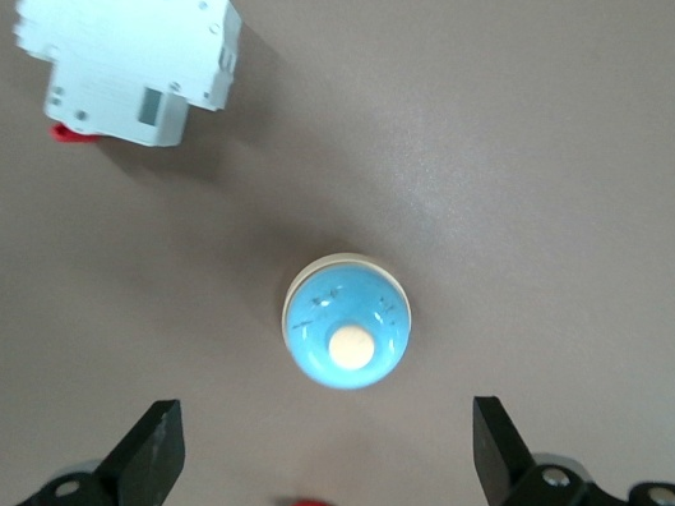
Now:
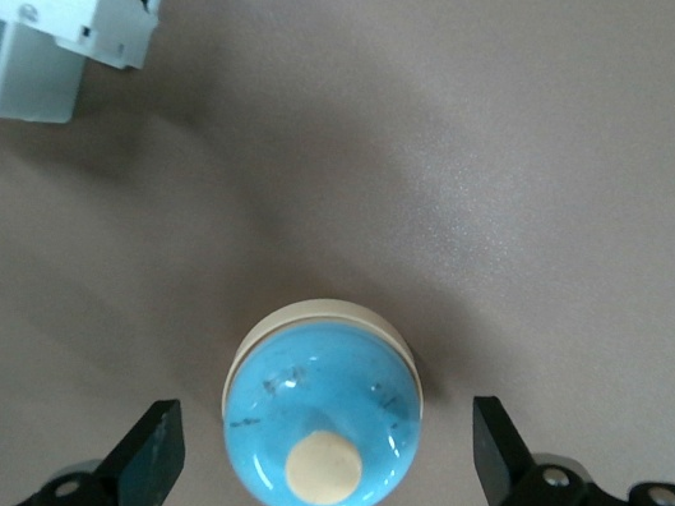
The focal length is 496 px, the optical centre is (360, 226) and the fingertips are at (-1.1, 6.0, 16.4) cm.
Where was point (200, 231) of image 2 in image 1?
[265, 211]
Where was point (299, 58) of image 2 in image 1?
[323, 99]
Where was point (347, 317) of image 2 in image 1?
[362, 263]
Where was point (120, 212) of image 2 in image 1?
[211, 200]
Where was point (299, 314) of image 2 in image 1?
[332, 261]
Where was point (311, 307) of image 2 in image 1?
[339, 257]
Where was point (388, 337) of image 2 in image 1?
[388, 275]
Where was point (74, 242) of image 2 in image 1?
[182, 220]
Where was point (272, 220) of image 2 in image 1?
[311, 202]
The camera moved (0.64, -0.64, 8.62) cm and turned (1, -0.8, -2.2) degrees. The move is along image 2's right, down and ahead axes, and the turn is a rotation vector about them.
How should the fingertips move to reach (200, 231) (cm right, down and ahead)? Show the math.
In image 1: (265, 211)
Lens distortion: small
With the camera's turn undone = (265, 211) rotated by (-1, 0.8, 2.2) degrees = (273, 216)
Shift in x = 273 − 200 = 73 px
Pixels from centre = 273 − 360 = -87 px
Depth = (focal length × move right − pixels from centre × move ahead) ÷ shift = (496 × 0.64 − (-87) × 8.62) ÷ 73 = (317.44 − (-749.94)) ÷ 73 = 1067.38 ÷ 73 = 14.6 cm
Right of the camera = (x − centre x) × depth ÷ focal length = (200 − 360) × 14.6 ÷ 496 = -4.7 cm
Down from the camera = (y − centre y) × depth ÷ focal length = (231 − 226) × 14.6 ÷ 496 = 0.1 cm
Offset = (right, down, depth) − fingertips = (-4.7, 0.1, 14.6) − (-1.1, 6.0, 16.4) = (-3.6, -5.9, -1.8) cm
Would the fingertips close on that exact spot? no
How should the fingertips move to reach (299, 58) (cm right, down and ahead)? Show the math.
In image 1: (323, 99)
Lens distortion: small
With the camera's turn undone = (323, 99) rotated by (-1, 0.8, 2.2) degrees = (335, 107)
Shift in y = 107 − 58 = 49 px
Pixels from centre = 107 − 226 = -119 px
Depth = (focal length × move down − pixels from centre × move ahead) ÷ shift = (496 × (-0.64) − (-119) × 8.62) ÷ 49 = (-317.44 − (-1025.78)) ÷ 49 = 708.34 ÷ 49 = 14.5 cm
Right of the camera = (x − centre x) × depth ÷ focal length = (299 − 360) × 14.5 ÷ 496 = -1.8 cm
Down from the camera = (y − centre y) × depth ÷ focal length = (58 − 226) × 14.5 ÷ 496 = -4.9 cm
Offset = (right, down, depth) − fingertips = (-1.8, -4.9, 14.5) − (-1.1, 6.0, 16.4) = (-0.7, -10.9, -1.9) cm
Would the fingertips close on that exact spot? no
